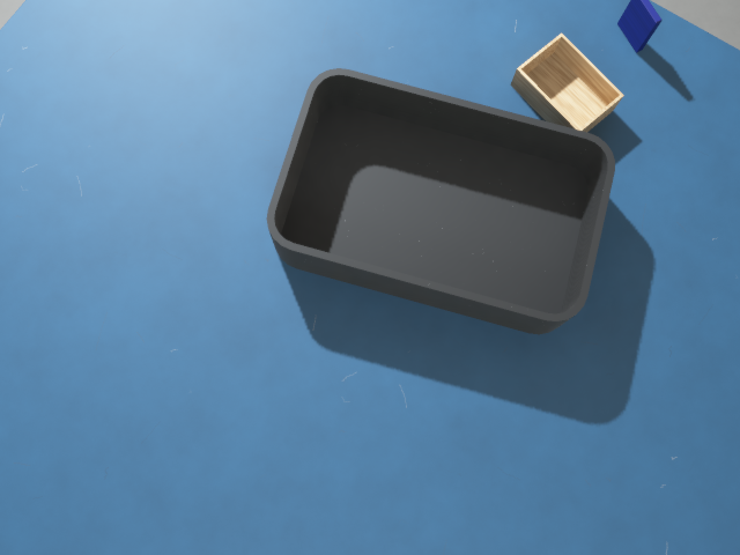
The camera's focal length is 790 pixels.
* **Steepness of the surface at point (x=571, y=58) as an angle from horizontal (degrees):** 89
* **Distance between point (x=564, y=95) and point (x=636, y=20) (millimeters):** 99
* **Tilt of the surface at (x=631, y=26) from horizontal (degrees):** 90
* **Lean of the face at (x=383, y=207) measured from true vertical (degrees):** 90
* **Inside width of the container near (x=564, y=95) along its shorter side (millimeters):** 55
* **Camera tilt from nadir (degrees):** 14
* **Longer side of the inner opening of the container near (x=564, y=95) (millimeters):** 82
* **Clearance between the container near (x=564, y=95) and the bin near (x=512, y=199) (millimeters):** 14
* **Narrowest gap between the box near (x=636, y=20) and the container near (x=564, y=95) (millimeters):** 63
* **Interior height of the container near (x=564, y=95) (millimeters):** 30
